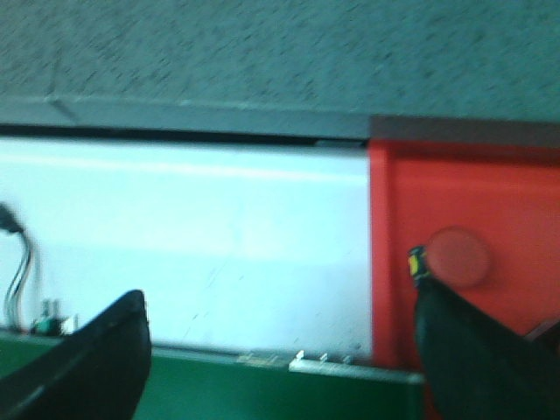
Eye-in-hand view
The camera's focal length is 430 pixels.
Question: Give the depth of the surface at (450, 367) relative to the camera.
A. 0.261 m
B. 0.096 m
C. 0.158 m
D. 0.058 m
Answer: B. 0.096 m

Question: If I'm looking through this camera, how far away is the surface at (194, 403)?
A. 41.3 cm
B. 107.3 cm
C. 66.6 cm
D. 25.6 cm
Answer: D. 25.6 cm

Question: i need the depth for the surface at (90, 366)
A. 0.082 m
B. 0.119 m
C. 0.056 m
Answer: A. 0.082 m

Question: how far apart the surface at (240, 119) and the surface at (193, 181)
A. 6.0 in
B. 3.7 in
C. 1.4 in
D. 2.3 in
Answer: B. 3.7 in

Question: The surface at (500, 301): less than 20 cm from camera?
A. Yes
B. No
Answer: B. No

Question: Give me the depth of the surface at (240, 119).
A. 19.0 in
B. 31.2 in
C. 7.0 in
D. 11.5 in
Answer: D. 11.5 in

